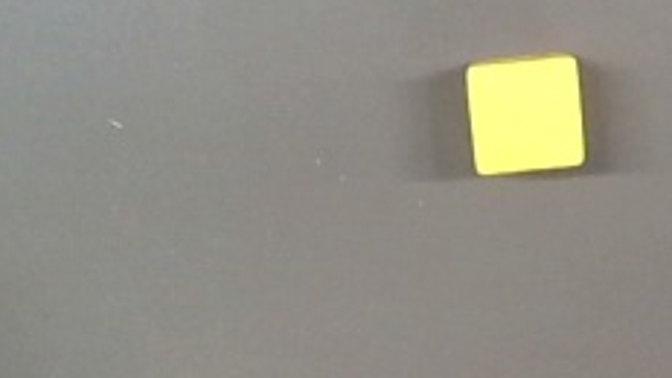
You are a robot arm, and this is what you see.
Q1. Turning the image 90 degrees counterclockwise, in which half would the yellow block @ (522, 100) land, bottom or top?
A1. Top.

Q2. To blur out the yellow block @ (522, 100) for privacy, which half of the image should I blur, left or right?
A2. Right.

